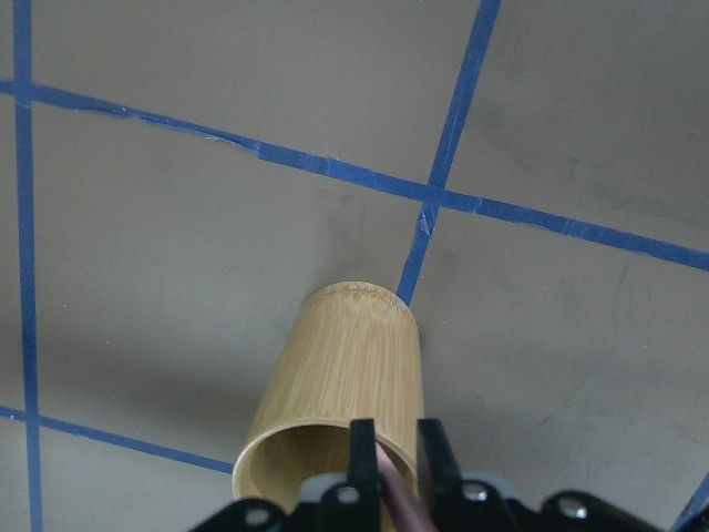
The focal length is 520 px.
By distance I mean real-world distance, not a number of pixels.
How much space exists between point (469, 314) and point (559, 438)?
0.373 ft

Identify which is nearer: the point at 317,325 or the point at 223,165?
the point at 317,325

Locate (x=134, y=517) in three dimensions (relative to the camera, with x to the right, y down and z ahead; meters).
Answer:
(-0.178, 0.201, 0.411)

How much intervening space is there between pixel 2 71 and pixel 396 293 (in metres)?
0.26

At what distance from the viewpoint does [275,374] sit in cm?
25.6

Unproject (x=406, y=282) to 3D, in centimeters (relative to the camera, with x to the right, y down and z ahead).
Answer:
(3.0, 1.0, 31.4)

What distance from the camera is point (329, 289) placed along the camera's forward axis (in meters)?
0.31

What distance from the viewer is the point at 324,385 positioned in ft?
0.72

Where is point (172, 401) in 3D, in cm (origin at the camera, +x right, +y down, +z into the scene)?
(-13.0, 9.6, 36.4)

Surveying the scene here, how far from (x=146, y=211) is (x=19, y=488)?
10.88 inches

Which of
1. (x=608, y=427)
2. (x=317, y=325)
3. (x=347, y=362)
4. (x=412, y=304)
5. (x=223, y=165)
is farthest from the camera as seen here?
(x=608, y=427)

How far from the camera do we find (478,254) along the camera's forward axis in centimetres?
30.3

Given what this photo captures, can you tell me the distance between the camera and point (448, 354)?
0.33m

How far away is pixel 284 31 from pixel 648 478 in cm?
36.9

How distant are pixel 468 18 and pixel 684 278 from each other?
192 millimetres

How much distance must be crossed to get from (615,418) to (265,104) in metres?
0.29

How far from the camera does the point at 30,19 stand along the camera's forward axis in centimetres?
27.4

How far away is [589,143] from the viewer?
27.4 cm

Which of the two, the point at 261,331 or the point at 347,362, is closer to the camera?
the point at 347,362

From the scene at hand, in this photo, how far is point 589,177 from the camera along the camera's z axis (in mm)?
280

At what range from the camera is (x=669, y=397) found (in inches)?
12.93

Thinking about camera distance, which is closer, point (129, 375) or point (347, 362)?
point (347, 362)

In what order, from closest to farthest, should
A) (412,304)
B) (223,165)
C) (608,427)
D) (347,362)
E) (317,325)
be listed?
1. (347,362)
2. (317,325)
3. (223,165)
4. (412,304)
5. (608,427)

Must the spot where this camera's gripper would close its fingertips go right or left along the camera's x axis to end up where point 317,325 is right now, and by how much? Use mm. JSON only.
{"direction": "left", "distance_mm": 33}

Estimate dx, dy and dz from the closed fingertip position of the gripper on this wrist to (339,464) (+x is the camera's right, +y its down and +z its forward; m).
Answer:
(-0.021, 0.049, 0.116)

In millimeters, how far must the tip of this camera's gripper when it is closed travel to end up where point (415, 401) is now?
84

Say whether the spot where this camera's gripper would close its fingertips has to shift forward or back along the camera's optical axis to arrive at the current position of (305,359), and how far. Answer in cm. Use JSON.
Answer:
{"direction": "forward", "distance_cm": 8.3}
